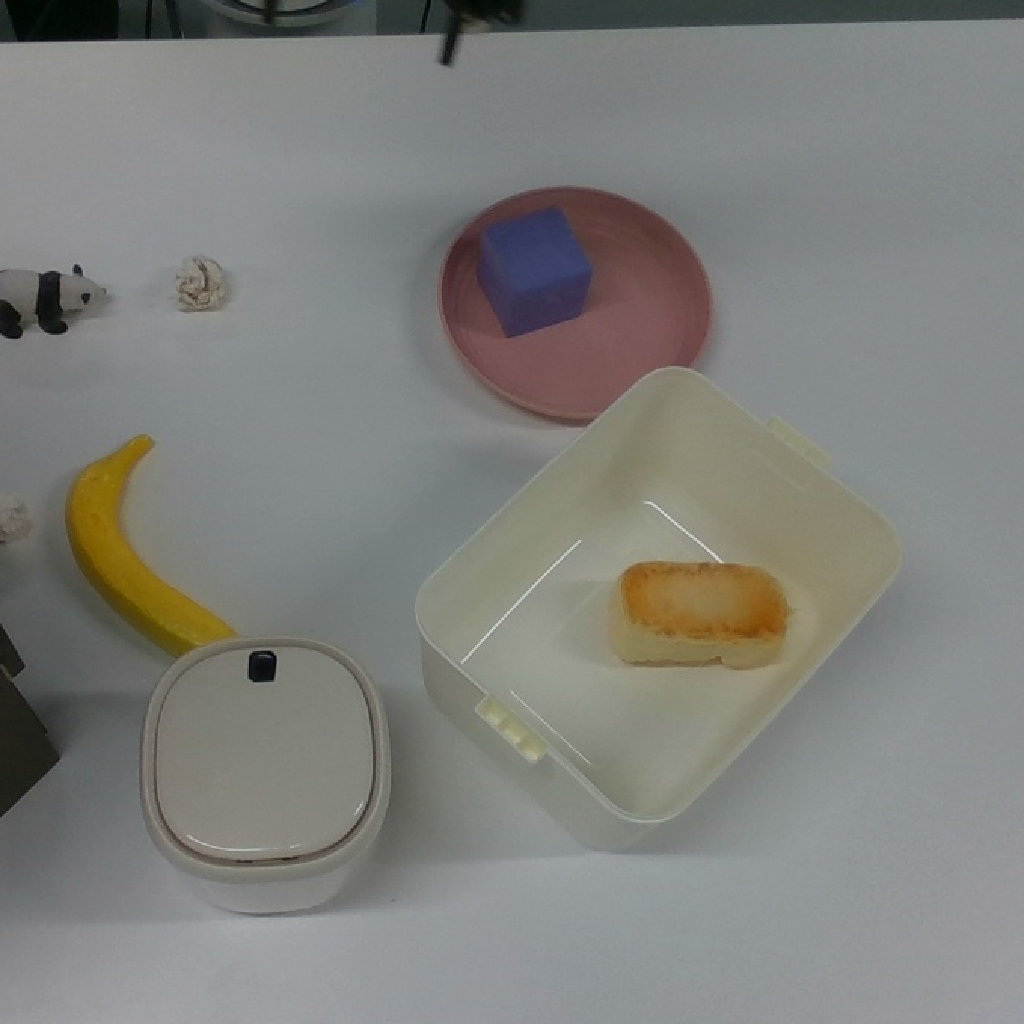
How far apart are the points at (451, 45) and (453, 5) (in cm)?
3.1
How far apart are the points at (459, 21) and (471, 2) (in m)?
0.015
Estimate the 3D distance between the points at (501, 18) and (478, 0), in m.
0.014
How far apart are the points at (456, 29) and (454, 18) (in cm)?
0.5
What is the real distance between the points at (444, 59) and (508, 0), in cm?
6.0
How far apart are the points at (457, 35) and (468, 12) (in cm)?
2.0
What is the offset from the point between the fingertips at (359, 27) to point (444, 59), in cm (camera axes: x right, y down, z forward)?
4.3, 1.8, -0.5
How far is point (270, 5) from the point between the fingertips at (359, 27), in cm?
4.9
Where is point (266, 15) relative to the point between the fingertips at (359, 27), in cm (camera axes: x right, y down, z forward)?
-4.7, -0.1, -1.4
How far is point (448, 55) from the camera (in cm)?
68.0
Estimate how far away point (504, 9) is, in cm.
63.9
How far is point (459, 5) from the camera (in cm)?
64.2
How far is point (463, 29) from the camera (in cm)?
66.5
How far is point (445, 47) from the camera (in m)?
0.674
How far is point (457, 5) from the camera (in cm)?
64.2
